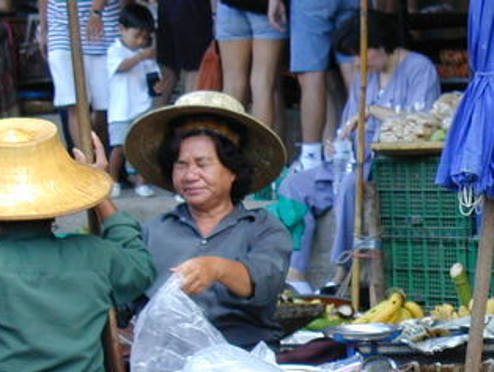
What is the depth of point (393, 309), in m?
15.672
